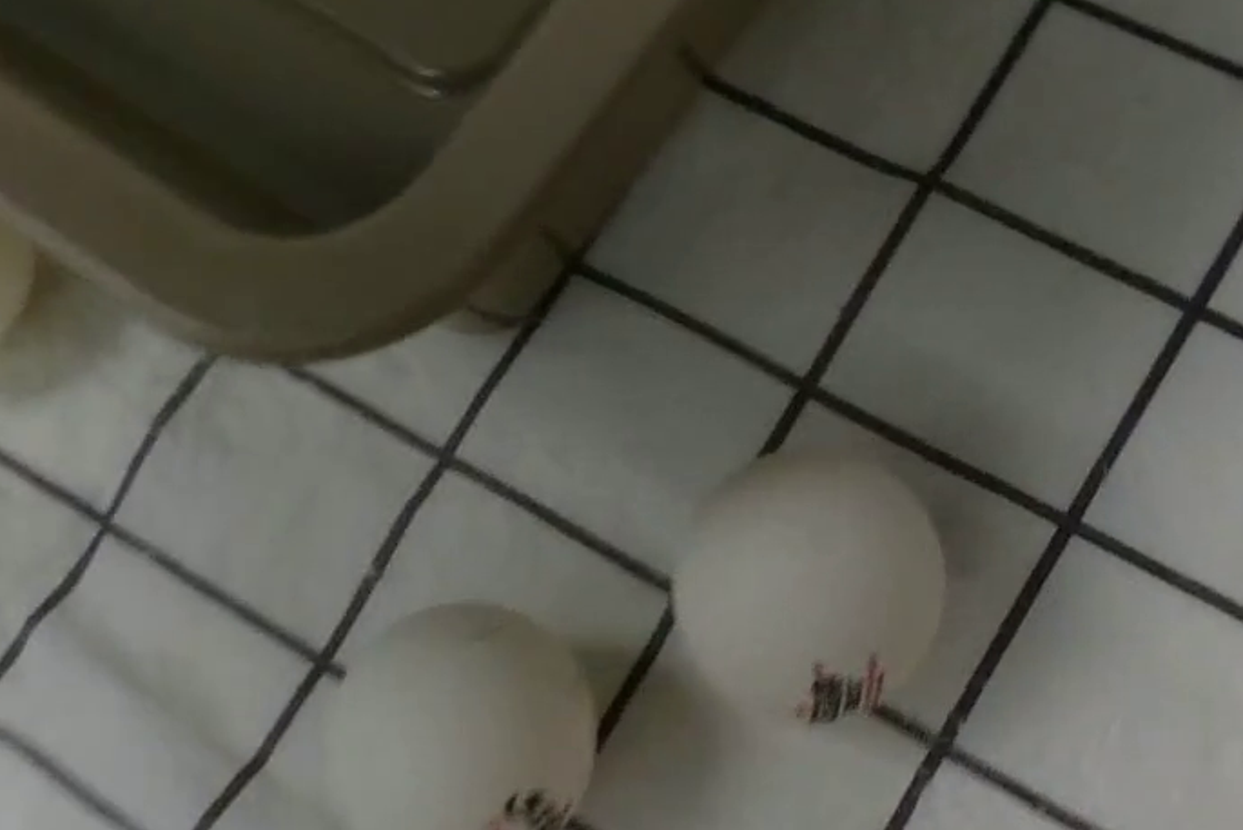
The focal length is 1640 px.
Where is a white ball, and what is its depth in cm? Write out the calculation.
Pixel: (458, 725)
Edges: (327, 737), (594, 737)
Size in pixels = 594 − 327 = 267 px
Physical size ≈ 4.1 cm
Depth = focal length × physical size / size in pixels = 1640 × 4.1 / 267 = 25.2 cm
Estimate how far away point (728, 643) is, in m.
0.249
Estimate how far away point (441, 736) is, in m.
0.246
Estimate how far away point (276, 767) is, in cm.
28.5
